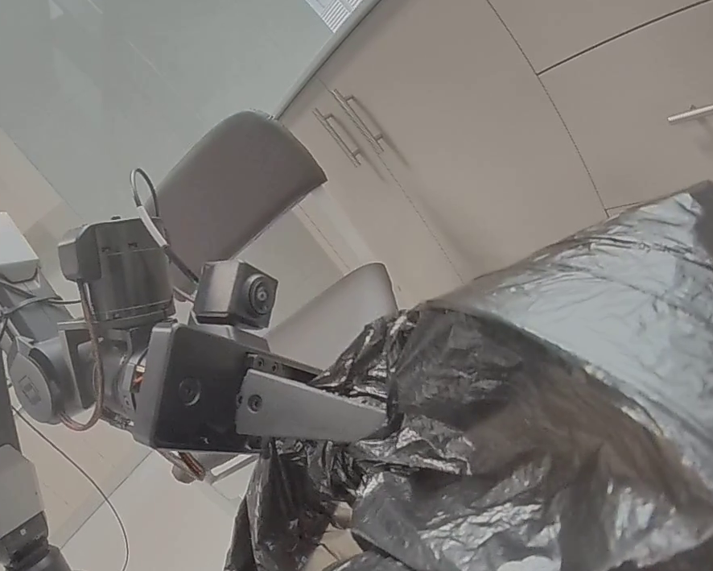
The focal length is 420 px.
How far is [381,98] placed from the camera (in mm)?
772

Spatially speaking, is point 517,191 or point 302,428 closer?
point 302,428

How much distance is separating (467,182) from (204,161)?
477 mm

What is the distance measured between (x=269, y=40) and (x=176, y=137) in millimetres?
460

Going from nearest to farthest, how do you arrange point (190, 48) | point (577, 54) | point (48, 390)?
point (48, 390) → point (577, 54) → point (190, 48)

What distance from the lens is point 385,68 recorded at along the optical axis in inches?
28.37

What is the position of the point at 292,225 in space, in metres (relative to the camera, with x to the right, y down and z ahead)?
(-0.181, -0.177, 1.217)

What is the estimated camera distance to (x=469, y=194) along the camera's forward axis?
2.600 feet

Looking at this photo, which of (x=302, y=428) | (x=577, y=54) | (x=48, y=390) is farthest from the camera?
(x=577, y=54)

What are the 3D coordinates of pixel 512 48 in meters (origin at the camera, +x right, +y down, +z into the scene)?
(0.220, -0.336, 0.559)

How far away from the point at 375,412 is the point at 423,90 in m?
0.685

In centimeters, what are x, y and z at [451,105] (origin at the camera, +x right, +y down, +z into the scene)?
(15.9, -30.1, 69.2)

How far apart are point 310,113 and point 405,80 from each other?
270 mm

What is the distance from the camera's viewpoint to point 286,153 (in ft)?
2.400

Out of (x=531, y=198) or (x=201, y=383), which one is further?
(x=531, y=198)

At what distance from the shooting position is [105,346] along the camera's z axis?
0.692 ft

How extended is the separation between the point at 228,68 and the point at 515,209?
940 millimetres

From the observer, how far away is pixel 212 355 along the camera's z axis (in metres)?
0.159

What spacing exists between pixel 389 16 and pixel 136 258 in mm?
621

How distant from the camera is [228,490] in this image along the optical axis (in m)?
0.508

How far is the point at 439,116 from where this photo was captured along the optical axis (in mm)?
720

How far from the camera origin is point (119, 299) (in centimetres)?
21.1

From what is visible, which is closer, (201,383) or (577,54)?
(201,383)
